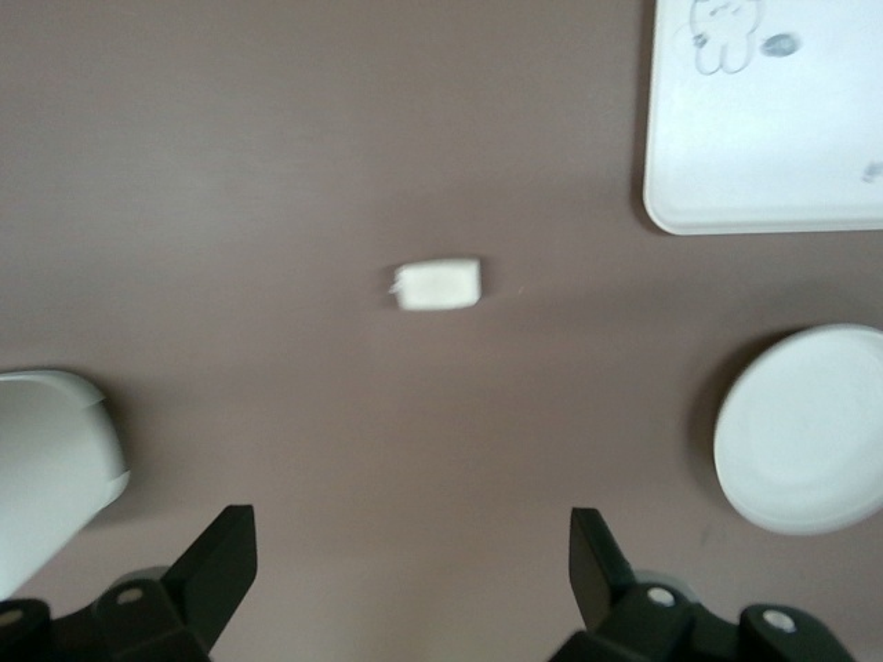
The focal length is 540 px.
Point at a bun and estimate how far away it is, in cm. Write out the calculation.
Position in the image: (440, 283)
Endpoints: (434, 260), (438, 311)
Size in the image = sqrt((438 - 434)**2 + (311 - 260)**2) = 51 px
Actual size ~ 4.0 cm
Distance from the camera = focal length * actual size / size in the image = 540 * 4.0 / 51 = 42.4 cm
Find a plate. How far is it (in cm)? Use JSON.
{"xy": [807, 430], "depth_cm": 50.3}
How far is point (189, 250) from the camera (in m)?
0.436
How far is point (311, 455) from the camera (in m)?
0.491
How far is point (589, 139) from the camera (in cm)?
42.6
